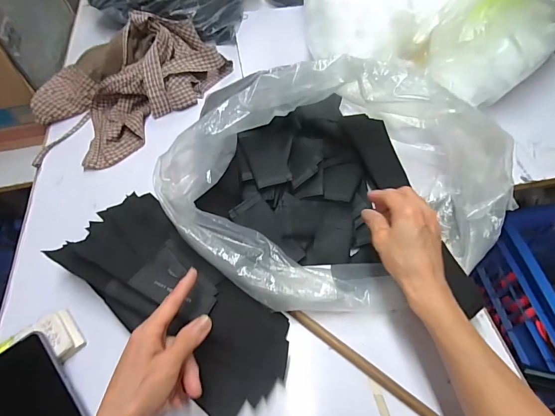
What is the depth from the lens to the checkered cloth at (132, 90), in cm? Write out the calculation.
Opposite edges: (33, 164), (196, 30)
Real size across the line of sight ≈ 40.8 cm
Apparent size = √((196 - 33)² + (164 - 30)²) = 211 px
Focal length ≈ 350 px
Distance from the camera = focal length × real size / apparent size = 350 × 40.8 / 211 = 67.7 cm
